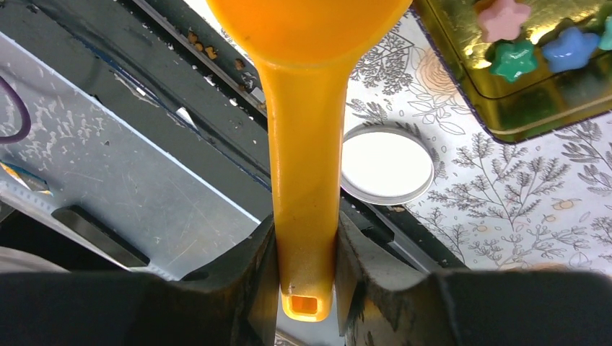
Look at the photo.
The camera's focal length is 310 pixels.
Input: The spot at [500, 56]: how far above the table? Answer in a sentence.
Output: It's 2.1 centimeters up.
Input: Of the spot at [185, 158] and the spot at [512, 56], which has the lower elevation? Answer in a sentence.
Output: The spot at [185, 158] is lower.
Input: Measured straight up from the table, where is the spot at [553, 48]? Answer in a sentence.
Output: It's 1.8 centimeters up.
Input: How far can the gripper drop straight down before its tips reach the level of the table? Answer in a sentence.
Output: The drop is 12.3 centimeters.
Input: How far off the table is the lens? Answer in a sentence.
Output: It's 21.2 centimeters up.
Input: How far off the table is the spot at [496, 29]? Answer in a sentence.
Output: Its height is 1.9 centimeters.
